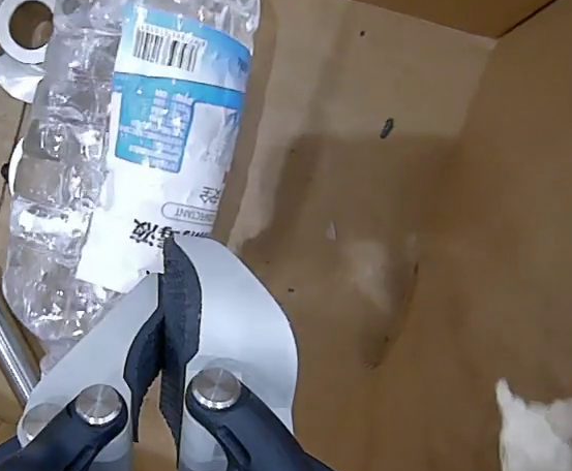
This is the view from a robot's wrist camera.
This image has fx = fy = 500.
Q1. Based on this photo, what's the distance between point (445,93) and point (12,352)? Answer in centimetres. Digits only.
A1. 22.7

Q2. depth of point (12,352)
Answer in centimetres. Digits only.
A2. 20.8

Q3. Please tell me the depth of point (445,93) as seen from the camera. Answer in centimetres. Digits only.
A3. 23.0

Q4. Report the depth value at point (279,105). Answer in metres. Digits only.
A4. 0.227

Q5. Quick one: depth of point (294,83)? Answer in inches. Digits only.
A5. 8.9

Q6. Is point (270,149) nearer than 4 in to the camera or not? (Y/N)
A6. N

